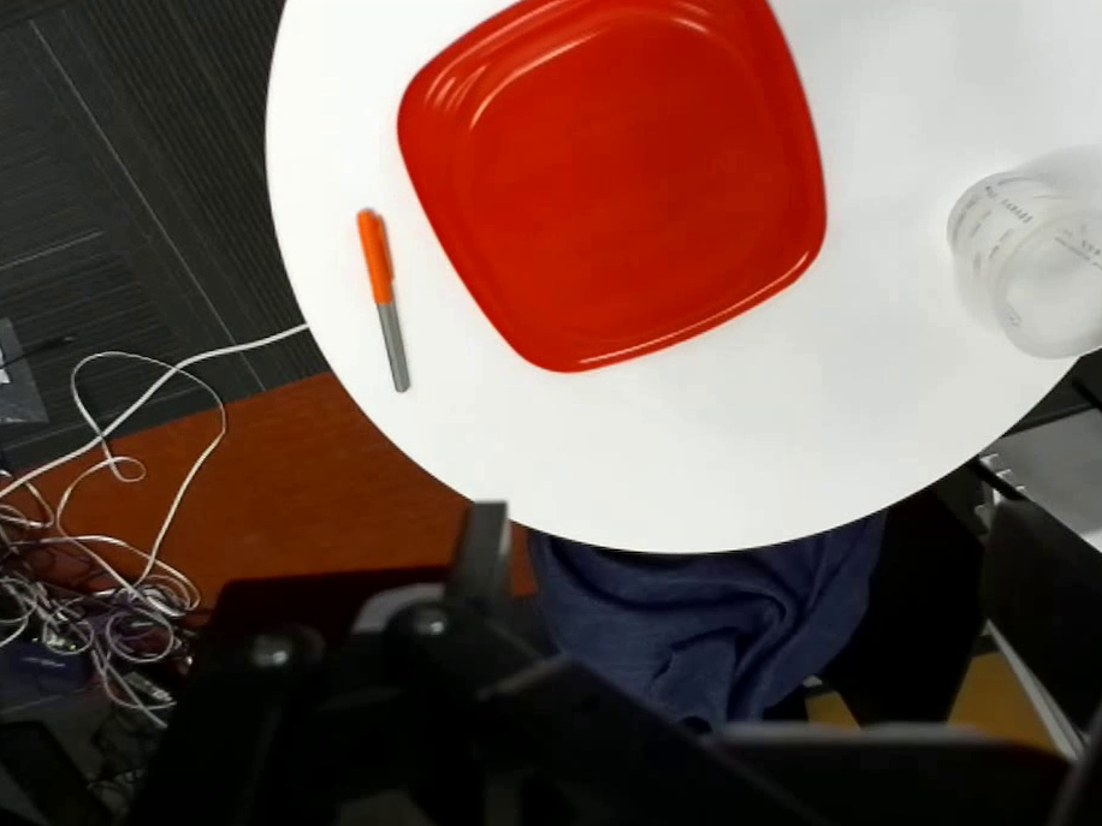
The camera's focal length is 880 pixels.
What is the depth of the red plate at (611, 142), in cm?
56.7
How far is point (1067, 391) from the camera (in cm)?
168.6
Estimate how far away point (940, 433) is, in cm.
73.2
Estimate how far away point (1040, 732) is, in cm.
158.6
